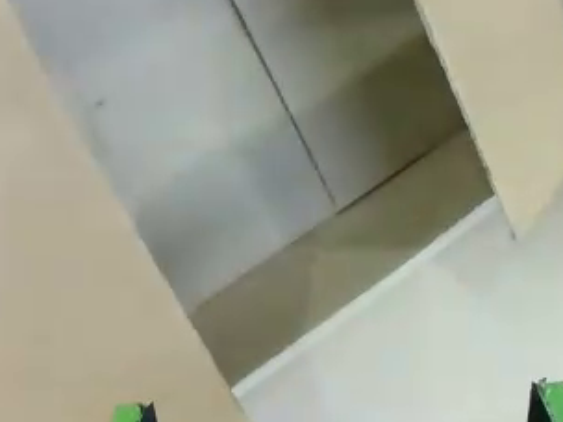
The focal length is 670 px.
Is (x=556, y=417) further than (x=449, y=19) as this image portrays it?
No

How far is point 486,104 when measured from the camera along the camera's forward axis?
265 millimetres

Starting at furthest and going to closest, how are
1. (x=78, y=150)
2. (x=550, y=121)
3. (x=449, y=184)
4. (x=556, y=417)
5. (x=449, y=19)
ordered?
(x=449, y=184), (x=550, y=121), (x=449, y=19), (x=78, y=150), (x=556, y=417)

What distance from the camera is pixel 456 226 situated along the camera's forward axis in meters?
0.324

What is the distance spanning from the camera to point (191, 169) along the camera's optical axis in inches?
14.39

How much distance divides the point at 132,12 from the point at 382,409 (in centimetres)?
23.6

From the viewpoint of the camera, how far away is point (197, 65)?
0.357 metres

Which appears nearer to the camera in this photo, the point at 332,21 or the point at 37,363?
the point at 37,363

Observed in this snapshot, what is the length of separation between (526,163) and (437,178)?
0.102m

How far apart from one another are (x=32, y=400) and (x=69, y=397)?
0.016 m

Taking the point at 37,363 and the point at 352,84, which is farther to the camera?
the point at 352,84

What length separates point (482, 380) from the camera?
0.310 meters

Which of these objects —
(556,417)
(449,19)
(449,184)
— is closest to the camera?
(556,417)

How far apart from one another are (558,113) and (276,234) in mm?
172

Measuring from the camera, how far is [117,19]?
1.101ft

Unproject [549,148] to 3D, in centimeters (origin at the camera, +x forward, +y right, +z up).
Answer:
(30.0, 12.6, 2.9)

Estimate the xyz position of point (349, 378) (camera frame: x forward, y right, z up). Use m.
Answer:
(0.299, 0.031, -0.077)

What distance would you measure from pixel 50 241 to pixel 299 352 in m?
0.137

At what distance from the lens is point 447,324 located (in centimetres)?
31.3

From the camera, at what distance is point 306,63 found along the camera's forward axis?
14.99 inches

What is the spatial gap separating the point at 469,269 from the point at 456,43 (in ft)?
0.389

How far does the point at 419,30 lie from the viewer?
0.407m

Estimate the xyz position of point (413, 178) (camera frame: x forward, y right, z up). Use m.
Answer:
(0.402, 0.080, 0.020)
